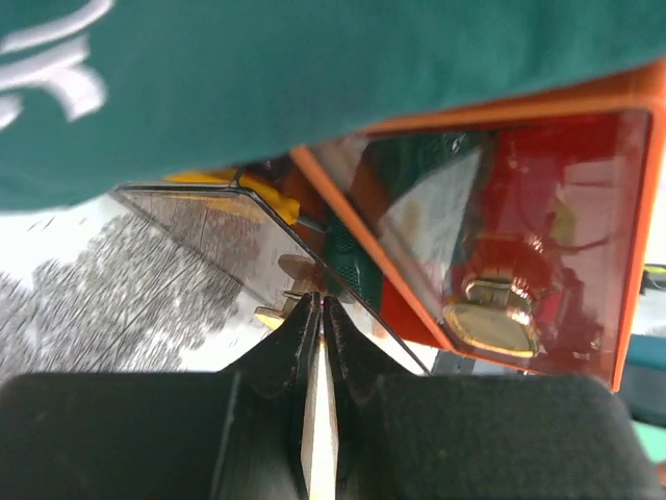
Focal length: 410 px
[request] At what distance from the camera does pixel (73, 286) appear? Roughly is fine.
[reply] 13 centimeters
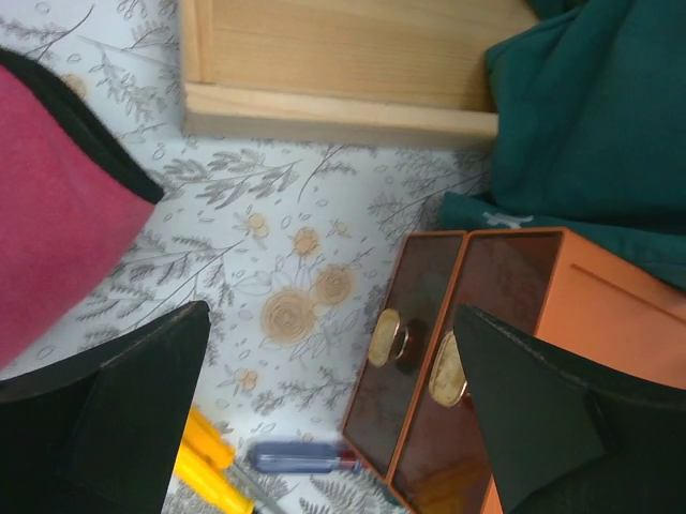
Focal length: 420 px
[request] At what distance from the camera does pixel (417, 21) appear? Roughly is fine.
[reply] 32 centimeters
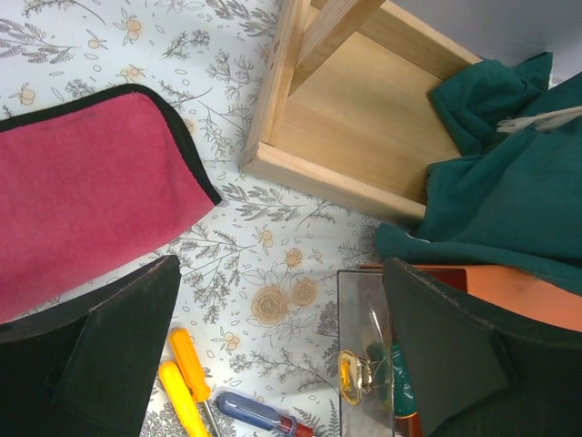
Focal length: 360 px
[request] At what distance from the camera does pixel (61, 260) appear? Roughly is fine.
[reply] 29 centimeters
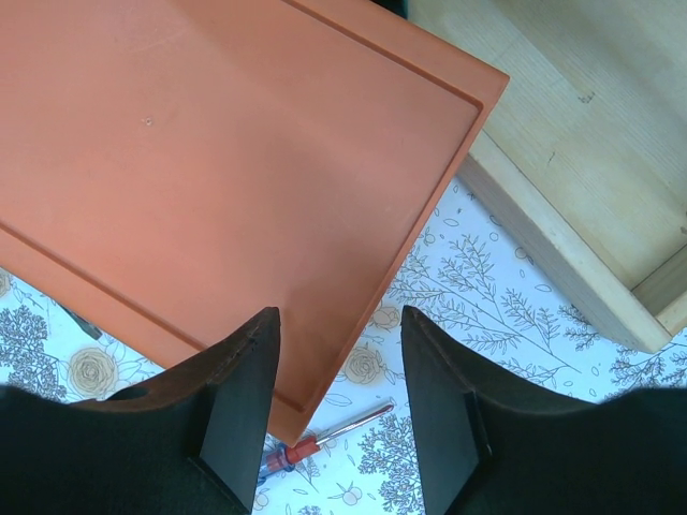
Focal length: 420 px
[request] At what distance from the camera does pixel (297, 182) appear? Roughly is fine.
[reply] 16 centimeters
